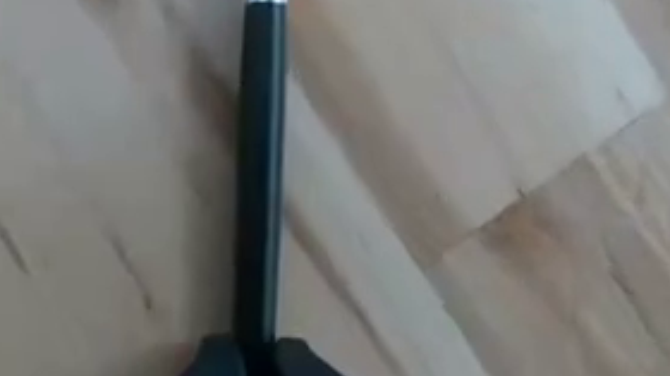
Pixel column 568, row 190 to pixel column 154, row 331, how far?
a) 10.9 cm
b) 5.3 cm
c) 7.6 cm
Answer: b) 5.3 cm
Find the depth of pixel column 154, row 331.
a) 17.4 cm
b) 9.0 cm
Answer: b) 9.0 cm
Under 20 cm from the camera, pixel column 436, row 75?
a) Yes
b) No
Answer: a) Yes
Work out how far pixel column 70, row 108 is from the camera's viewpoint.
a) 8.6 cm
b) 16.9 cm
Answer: a) 8.6 cm
